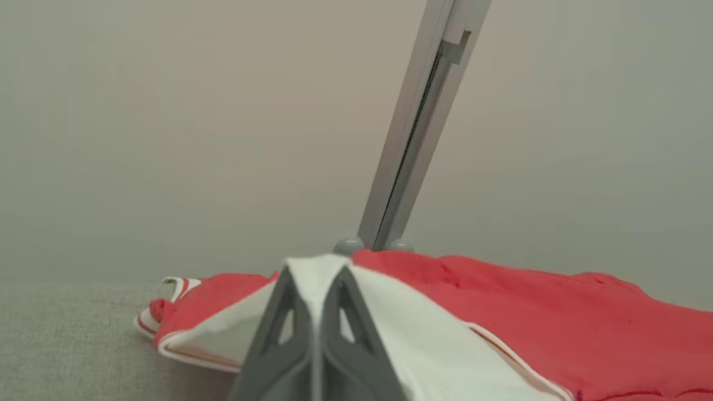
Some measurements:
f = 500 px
Along the camera's optical axis, how much farther is the point at x=611, y=216 than the point at x=707, y=3? Reply in plain English.
Measured from the camera, the point at x=611, y=216 sits behind the point at x=707, y=3 by 12.6 cm.
Where along the depth axis is the point at x=642, y=317, counting from the camera? Reply in plain English.
Relative to the camera, the point at x=642, y=317 sits at a depth of 34.1 cm.
Give me the range from the camera to the point at x=168, y=253. Reply in plain English.
In camera coordinates, the point at x=168, y=253 has a depth of 56.6 cm.
